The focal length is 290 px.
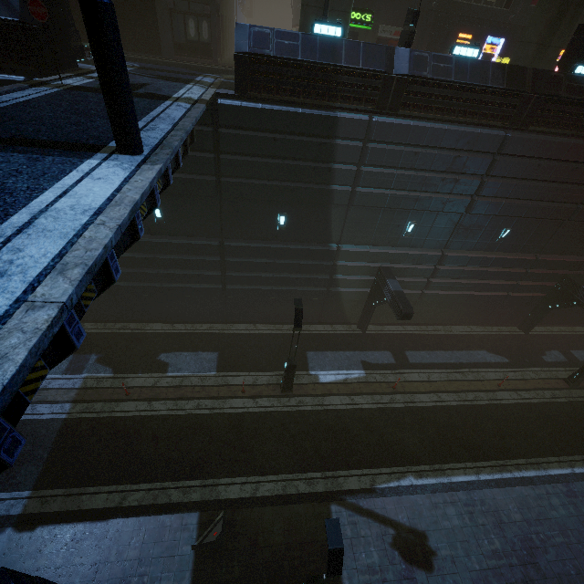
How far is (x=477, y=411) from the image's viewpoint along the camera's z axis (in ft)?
51.3

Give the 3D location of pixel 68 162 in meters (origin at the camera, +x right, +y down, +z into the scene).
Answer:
(-3.37, -1.95, 4.41)

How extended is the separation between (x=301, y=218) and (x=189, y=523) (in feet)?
43.6

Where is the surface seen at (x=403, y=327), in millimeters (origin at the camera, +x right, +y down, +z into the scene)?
(7608, 2391, 19875)

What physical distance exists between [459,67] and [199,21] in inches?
614

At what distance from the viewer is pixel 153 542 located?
10.3 metres

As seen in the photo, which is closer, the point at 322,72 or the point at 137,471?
the point at 322,72

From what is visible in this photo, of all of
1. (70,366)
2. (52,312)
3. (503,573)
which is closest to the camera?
(52,312)

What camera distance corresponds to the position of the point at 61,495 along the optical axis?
433 inches

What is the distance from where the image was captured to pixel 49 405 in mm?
13438

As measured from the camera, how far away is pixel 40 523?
10352mm

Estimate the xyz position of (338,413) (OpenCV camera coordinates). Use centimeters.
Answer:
(236, 612, 1468)

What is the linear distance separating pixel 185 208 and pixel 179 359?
26.6 ft

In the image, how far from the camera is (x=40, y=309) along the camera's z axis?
2.22 m

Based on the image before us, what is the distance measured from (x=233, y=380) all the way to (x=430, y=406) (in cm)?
1057

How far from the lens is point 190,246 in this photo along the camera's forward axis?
14.4 meters

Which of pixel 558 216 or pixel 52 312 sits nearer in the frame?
pixel 52 312

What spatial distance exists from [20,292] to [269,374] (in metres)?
14.3

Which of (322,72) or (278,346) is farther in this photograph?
(278,346)

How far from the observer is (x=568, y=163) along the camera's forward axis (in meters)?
13.5

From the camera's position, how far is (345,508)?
38.4ft

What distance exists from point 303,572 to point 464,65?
1965cm

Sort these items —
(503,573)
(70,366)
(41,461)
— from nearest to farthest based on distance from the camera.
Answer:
1. (503,573)
2. (41,461)
3. (70,366)
